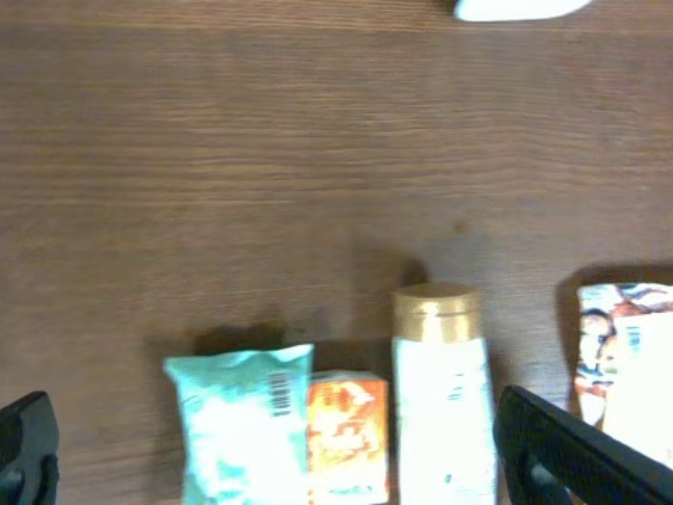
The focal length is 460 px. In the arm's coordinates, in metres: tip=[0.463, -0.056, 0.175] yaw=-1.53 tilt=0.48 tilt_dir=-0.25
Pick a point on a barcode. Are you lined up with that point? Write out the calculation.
Barcode: at (279, 379)
Where the gripper would land: (234, 309)
Error right in the image ≈ 0.025 m
Error up in the image ≈ -0.035 m
Image right, in the arm's axes = (cos(yaw), sin(yaw)) = (cos(-1.53), sin(-1.53)) = (0.041, -0.999)
Image up, in the arm's axes = (-sin(yaw), cos(yaw)) = (0.999, 0.041)
Move = error right × image right + error up × image up = 0.025 × (0.041, -0.999) + (-0.035) × (0.999, 0.041) = (-0.034, -0.026) m
New position = tip + move = (0.463, -0.056) + (-0.034, -0.026) = (0.429, -0.082) m
Distance to move = √((-0.034)² + (-0.026)²) = 0.043 m
Lined up (within 0.02 m)? 0.043 ≥ 0.02, so no
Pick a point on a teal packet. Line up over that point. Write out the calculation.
Teal packet: at (241, 387)
Where the gripper would land: (234, 309)
Error right in the image ≈ 0.003 m
Error up in the image ≈ -0.039 m
Image right, in the arm's axes = (cos(yaw), sin(yaw)) = (cos(-1.53), sin(-1.53)) = (0.041, -0.999)
Image up, in the arm's axes = (-sin(yaw), cos(yaw)) = (0.999, 0.041)
Move = error right × image right + error up × image up = 0.003 × (0.041, -0.999) + (-0.039) × (0.999, 0.041) = (-0.039, -0.005) m
New position = tip + move = (0.463, -0.056) + (-0.039, -0.005) = (0.424, -0.061) m
Distance to move = √((-0.039)² + (-0.005)²) = 0.039 m
Lined up before the move (within 0.02 m)? 0.039 ≥ 0.02, so no
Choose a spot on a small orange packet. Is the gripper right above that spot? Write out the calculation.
Small orange packet: at (348, 393)
Where the gripper would land: (234, 309)
Error right in the image ≈ 0.066 m
Error up in the image ≈ -0.047 m
Image right, in the arm's axes = (cos(yaw), sin(yaw)) = (cos(-1.53), sin(-1.53)) = (0.041, -0.999)
Image up, in the arm's axes = (-sin(yaw), cos(yaw)) = (0.999, 0.041)
Move = error right × image right + error up × image up = 0.066 × (0.041, -0.999) + (-0.047) × (0.999, 0.041) = (-0.044, -0.068) m
New position = tip + move = (0.463, -0.056) + (-0.044, -0.068) = (0.419, -0.124) m
Distance to move = √((-0.044)² + (-0.068)²) = 0.081 m
Lined up (within 0.02 m)? 0.081 ≥ 0.02, so no
